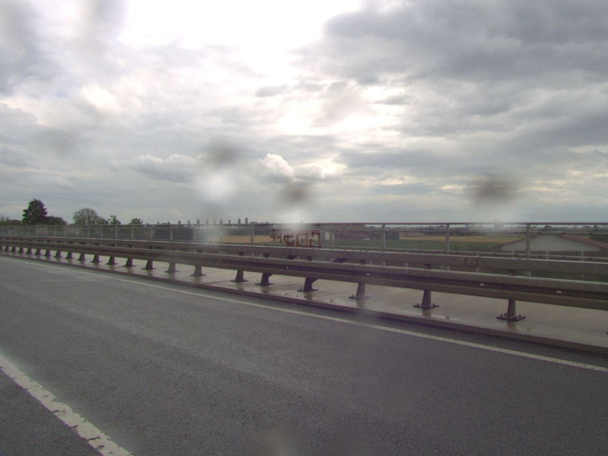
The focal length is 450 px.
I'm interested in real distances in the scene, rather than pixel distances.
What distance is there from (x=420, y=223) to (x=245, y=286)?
14.3 feet

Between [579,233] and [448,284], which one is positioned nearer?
[448,284]

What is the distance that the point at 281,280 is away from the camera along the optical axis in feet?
33.8

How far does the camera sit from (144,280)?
11.6 meters

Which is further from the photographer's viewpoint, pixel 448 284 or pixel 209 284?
pixel 209 284

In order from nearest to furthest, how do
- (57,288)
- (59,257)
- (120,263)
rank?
(57,288) < (120,263) < (59,257)

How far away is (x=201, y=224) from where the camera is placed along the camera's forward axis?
17312 millimetres

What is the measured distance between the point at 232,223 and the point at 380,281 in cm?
958

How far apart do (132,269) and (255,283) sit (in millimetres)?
5356

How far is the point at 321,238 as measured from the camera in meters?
43.1

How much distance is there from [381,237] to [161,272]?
605 cm

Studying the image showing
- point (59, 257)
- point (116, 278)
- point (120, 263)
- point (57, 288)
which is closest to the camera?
point (57, 288)

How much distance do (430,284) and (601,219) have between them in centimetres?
388

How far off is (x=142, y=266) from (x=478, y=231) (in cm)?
1036

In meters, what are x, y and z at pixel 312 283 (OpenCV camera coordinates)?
(0.18, 1.06, 8.86)

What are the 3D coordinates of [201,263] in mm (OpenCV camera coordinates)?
(-2472, 835, 11027)

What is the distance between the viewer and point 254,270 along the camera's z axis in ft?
31.1

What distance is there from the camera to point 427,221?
1048 cm

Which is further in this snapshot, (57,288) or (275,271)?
(57,288)

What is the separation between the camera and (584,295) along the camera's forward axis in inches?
204

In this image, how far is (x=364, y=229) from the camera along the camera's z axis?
1182cm

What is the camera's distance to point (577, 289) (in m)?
5.25

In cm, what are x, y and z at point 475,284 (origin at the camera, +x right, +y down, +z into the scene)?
(240, 77, 611)
